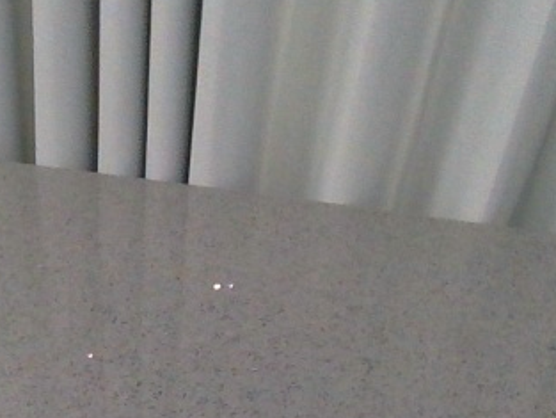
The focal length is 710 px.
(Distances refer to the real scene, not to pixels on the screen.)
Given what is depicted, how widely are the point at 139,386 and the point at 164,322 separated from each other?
0.244 feet

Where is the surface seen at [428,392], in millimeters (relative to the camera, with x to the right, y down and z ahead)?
(99, 121, 474)

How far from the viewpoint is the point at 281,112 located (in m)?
0.73

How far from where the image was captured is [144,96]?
70.3 centimetres

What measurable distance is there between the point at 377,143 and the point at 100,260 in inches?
12.06

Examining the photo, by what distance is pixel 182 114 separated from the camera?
70.5cm

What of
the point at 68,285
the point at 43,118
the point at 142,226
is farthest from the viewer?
the point at 43,118

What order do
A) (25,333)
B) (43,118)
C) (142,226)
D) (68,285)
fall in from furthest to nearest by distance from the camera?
(43,118) → (142,226) → (68,285) → (25,333)

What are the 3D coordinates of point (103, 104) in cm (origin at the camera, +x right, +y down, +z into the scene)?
(-17.1, -10.3, 69.9)

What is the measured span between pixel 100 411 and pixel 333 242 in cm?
30.1

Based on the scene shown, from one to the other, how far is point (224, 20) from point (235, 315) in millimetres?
280

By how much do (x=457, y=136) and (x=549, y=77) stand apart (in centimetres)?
9.1

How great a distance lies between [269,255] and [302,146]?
16.1 centimetres

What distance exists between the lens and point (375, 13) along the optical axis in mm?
664

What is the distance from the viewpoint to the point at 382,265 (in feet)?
2.05

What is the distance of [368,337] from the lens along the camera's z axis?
523 millimetres

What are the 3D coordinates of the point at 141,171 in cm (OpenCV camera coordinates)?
(-14.2, -3.8, 73.4)

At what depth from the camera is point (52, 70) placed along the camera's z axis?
0.68m

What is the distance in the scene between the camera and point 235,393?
44.6cm

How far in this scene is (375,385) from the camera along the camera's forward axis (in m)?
0.47

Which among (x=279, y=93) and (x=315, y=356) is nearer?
(x=315, y=356)

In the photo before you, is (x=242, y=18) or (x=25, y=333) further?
(x=242, y=18)
